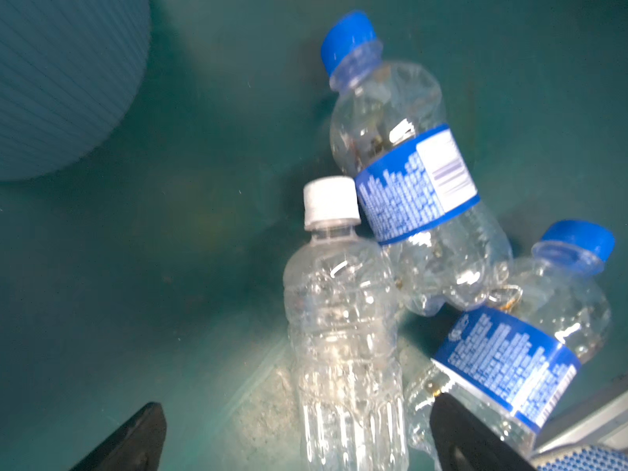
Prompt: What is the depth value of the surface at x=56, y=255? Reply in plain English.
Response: In this image, the depth of the surface at x=56, y=255 is roughly 16.4 centimeters.

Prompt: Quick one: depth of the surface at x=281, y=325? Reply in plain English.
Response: The camera is separated from the surface at x=281, y=325 by 17.8 centimeters.

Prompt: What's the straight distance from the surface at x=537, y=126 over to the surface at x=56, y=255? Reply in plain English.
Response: The distance of the surface at x=537, y=126 from the surface at x=56, y=255 is about 34.6 centimeters.

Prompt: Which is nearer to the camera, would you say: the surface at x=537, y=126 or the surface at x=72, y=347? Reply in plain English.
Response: Depth-wise, of the surface at x=537, y=126 and the surface at x=72, y=347, the nearer is the surface at x=72, y=347.

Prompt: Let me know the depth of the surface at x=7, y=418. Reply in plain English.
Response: The image puts the surface at x=7, y=418 at a depth of 15.3 centimeters.

